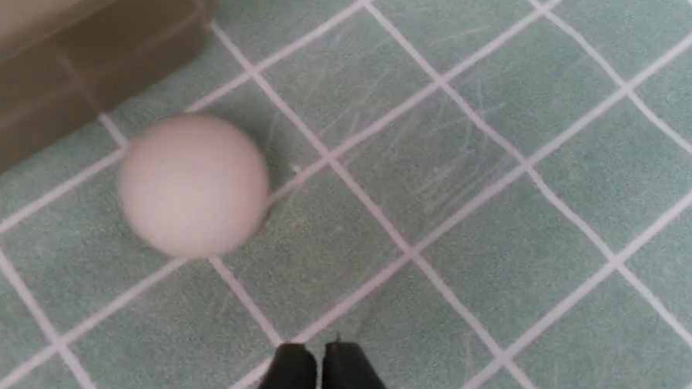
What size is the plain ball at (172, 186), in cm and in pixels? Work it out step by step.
Actual size ≈ 4.0 cm
Edge pixels: (119, 186), (268, 186)
Size in the image = 268 - 119 = 149 px
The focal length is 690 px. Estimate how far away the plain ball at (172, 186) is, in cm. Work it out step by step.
Depth = focal length × actual size / size in the image = 690 × 4.0 / 149 = 18.5 cm
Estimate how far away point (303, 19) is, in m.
0.23
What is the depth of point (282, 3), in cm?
23.6
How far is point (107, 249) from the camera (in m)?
0.20
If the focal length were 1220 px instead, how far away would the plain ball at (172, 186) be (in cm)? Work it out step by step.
Depth = focal length × actual size / size in the image = 1220 × 4.0 / 149 = 32.8 cm
